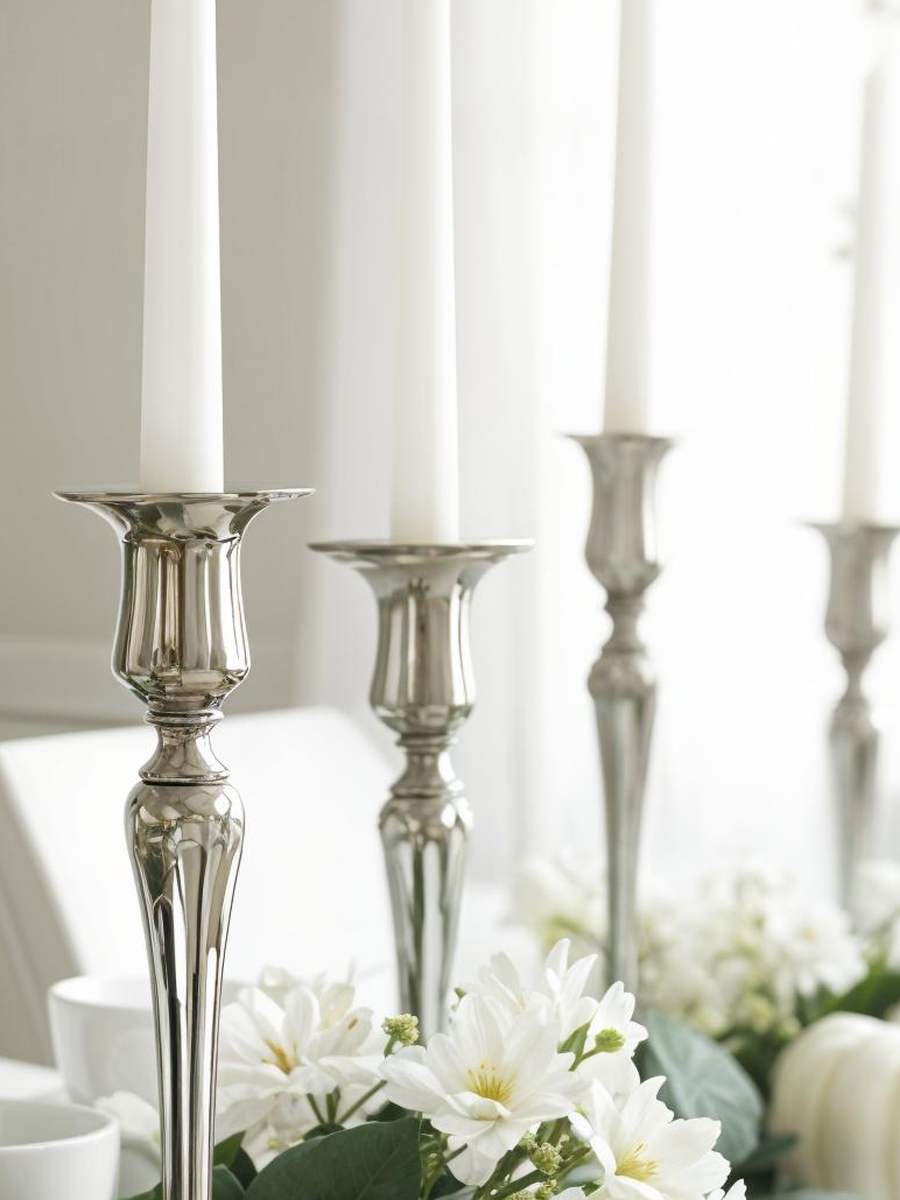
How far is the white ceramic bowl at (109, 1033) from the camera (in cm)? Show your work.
Endpoints: (91, 976), (91, 1105)
Physical span ≈ 5.3 cm
Span in pixels = 1105 − 976 = 129 px
Focal length ≈ 2970 px
Distance = focal length × physical span ÷ span in pixels = 2970 × 5.3 ÷ 129 = 122.0 cm
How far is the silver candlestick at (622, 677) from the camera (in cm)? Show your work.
Endpoints: (619, 433), (619, 981)
Physical span ≈ 23.3 cm
Span in pixels = 981 − 433 = 548 px
Distance = focal length × physical span ÷ span in pixels = 2970 × 23.3 ÷ 548 = 126.3 cm
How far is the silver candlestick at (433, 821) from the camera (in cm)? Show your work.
Endpoints: (436, 544), (423, 1040)
Physical span ≈ 17.1 cm
Span in pixels = √((436 − 423)² + (1040 − 544)²) = 496 px
Distance = focal length × physical span ÷ span in pixels = 2970 × 17.1 ÷ 496 = 102.4 cm
